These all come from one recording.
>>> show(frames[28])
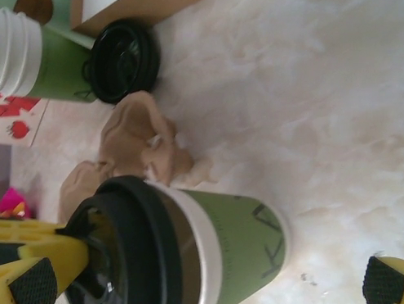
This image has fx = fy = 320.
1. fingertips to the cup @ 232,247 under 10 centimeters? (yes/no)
yes
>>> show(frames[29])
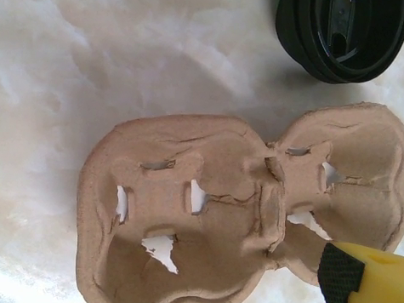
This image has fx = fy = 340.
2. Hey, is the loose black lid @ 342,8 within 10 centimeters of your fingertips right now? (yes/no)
no
